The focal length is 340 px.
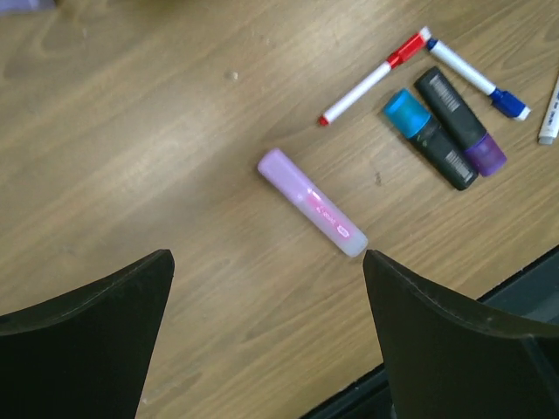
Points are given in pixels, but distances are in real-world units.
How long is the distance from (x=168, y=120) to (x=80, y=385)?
225 millimetres

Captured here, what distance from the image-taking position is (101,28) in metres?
0.251

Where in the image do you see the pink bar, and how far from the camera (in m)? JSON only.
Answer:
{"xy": [312, 203], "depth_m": 0.282}

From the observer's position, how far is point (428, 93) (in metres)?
0.283

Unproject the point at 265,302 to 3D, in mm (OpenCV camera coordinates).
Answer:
(-15, 81, 313)

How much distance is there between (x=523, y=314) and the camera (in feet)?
1.129

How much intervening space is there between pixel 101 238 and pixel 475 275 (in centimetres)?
34.9

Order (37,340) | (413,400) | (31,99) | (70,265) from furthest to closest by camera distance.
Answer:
(70,265)
(31,99)
(413,400)
(37,340)

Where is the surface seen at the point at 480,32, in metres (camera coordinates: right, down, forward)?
(0.170, -0.155, 0.289)

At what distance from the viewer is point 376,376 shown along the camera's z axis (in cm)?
34.4

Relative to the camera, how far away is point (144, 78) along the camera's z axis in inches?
10.32

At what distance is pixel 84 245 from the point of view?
281 millimetres

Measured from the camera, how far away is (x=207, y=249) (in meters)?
0.295

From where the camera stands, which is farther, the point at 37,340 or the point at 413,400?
the point at 413,400

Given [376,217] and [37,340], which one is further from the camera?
[376,217]

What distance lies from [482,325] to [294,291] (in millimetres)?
251

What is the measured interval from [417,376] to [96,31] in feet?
0.974

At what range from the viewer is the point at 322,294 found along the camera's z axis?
0.319 metres
